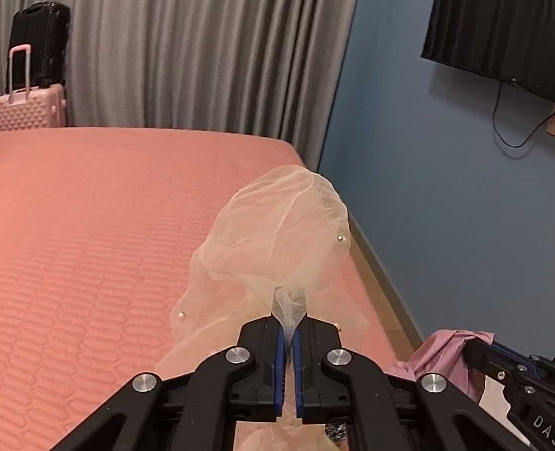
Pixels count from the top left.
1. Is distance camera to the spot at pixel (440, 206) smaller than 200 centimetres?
yes
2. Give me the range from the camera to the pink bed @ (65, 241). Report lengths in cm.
52.5
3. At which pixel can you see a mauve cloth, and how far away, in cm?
(448, 343), 16.6 centimetres
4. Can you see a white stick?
no
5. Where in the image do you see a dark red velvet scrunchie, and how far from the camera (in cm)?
dark red velvet scrunchie not visible
